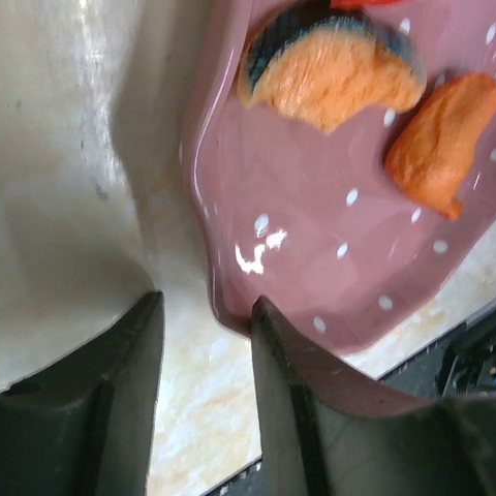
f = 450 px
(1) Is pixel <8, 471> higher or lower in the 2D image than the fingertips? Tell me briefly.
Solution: In the 2D image, pixel <8, 471> appears lower than the fingertips.
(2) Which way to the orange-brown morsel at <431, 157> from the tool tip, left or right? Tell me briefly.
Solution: right
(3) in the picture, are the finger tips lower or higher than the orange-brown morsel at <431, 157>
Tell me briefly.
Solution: The finger tips are lower in the picture.
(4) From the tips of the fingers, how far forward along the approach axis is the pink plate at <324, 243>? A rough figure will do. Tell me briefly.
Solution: 4 cm along the approach axis.
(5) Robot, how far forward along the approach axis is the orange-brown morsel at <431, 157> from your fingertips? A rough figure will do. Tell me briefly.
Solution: About 5 cm along the axis.
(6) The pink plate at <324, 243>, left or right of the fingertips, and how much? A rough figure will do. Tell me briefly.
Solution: 5 cm to the right or so.
